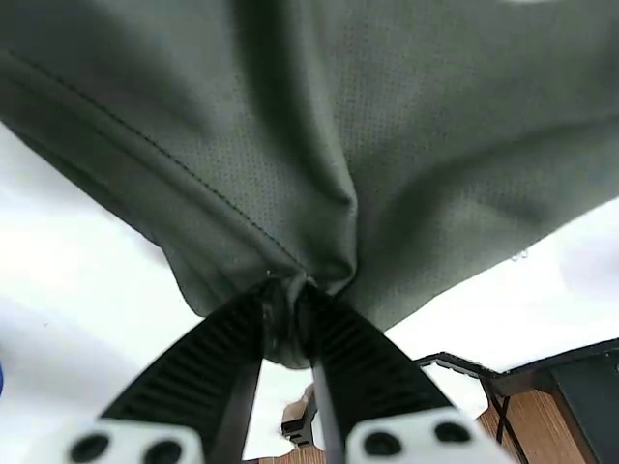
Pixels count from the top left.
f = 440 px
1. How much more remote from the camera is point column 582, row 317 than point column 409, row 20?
In this image, point column 582, row 317 is behind point column 409, row 20 by roughly 12.1 centimetres.
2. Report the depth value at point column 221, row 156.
Looking through the camera, point column 221, row 156 is about 12.1 centimetres away.
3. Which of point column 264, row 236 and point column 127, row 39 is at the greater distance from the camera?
As for point column 264, row 236 and point column 127, row 39, the farther away is point column 264, row 236.
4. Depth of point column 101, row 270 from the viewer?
The depth of point column 101, row 270 is 16.1 centimetres.
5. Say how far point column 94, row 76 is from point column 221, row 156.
Point column 221, row 156 lies at a distance from point column 94, row 76 of about 3.6 centimetres.
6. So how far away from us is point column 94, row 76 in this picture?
Point column 94, row 76 has a depth from the camera of 10.6 centimetres.
